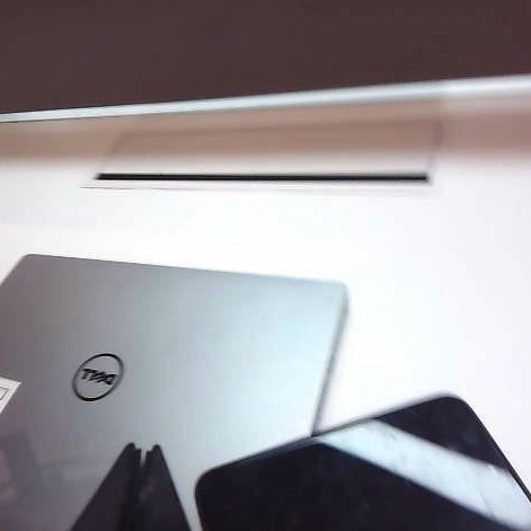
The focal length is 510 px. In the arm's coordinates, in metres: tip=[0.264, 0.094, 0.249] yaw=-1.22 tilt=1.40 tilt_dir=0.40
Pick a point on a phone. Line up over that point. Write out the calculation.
Phone: pixel (368, 485)
Going straight down, the gripper lands: below the image
Error right in the image ~ 0.050 m
Error up in the image ~ 0.081 m
Image right, in the arm's axes = (cos(yaw), sin(yaw)) = (cos(-1.22), sin(-1.22)) = (0.344, -0.939)
Image up, in the arm's axes = (-sin(yaw), cos(yaw)) = (0.939, 0.344)
Move = error right * image right + error up * image up = 0.050 * (0.344, -0.939) + 0.081 * (0.939, 0.344) = (0.093, -0.019) m
Goal = tip + move = (0.264, 0.094) + (0.093, -0.019) = (0.357, 0.075) m
Length of the move = sqrt(0.093**2 + (-0.019)**2) = 0.095 m
Lined up before moving (within 0.02 m)? 0.095 >= 0.02, so no
